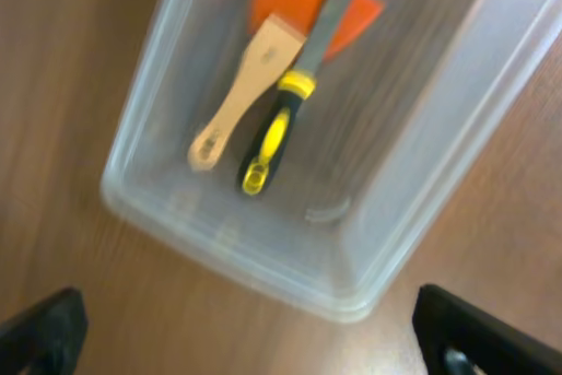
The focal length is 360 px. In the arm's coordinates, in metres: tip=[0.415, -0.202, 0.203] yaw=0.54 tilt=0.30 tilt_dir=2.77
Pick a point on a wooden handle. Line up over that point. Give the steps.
Wooden handle: at (274, 47)
Going straight down, the gripper lands at: (300, 165)
Error right in the picture ≈ -0.021 m
Error up in the picture ≈ 0.093 m
Picture right, in the arm's axes = (cos(yaw), sin(yaw)) = (cos(0.54), sin(0.54)) = (0.858, 0.514)
Picture up, in the arm's axes = (-sin(yaw), cos(yaw)) = (-0.514, 0.858)
Move = error right × picture right + error up × picture up = -0.021 × (0.858, 0.514) + 0.093 × (-0.514, 0.858) = (-0.066, 0.069) m
Goal = tip + move = (0.415, -0.202) + (-0.066, 0.069) = (0.349, -0.133) m
Length of the move = √((-0.066)² + 0.069²) = 0.095 m
Lined up before moving (within 0.02 m)? 0.095 ≥ 0.02, so no
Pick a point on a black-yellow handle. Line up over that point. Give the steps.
Black-yellow handle: at (296, 84)
Going straight down, the gripper lands at: (300, 165)
Error right in the picture ≈ -0.003 m
Error up in the picture ≈ 0.066 m
Picture right, in the arm's axes = (cos(yaw), sin(yaw)) = (cos(0.54), sin(0.54)) = (0.858, 0.514)
Picture up, in the arm's axes = (-sin(yaw), cos(yaw)) = (-0.514, 0.858)
Move = error right × picture right + error up × picture up = -0.003 × (0.858, 0.514) + 0.066 × (-0.514, 0.858) = (-0.036, 0.055) m
Goal = tip + move = (0.415, -0.202) + (-0.036, 0.055) = (0.379, -0.147) m
Length of the move = √((-0.036)² + 0.055²) = 0.066 m
Lined up before moving (within 0.02 m)? 0.066 ≥ 0.02, so no
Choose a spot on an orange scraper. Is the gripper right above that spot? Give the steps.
Orange scraper: at (287, 1)
Going straight down, the gripper lands at: (300, 165)
Error right in the picture ≈ -0.014 m
Error up in the picture ≈ 0.127 m
Picture right, in the arm's axes = (cos(yaw), sin(yaw)) = (cos(0.54), sin(0.54)) = (0.858, 0.514)
Picture up, in the arm's axes = (-sin(yaw), cos(yaw)) = (-0.514, 0.858)
Move = error right × picture right + error up × picture up = -0.014 × (0.858, 0.514) + 0.127 × (-0.514, 0.858) = (-0.077, 0.102) m
Goal = tip + move = (0.415, -0.202) + (-0.077, 0.102) = (0.338, -0.100) m
Length of the move = √((-0.077)² + 0.102²) = 0.128 m
Lined up (within 0.02 m)? 0.128 ≥ 0.02, so no
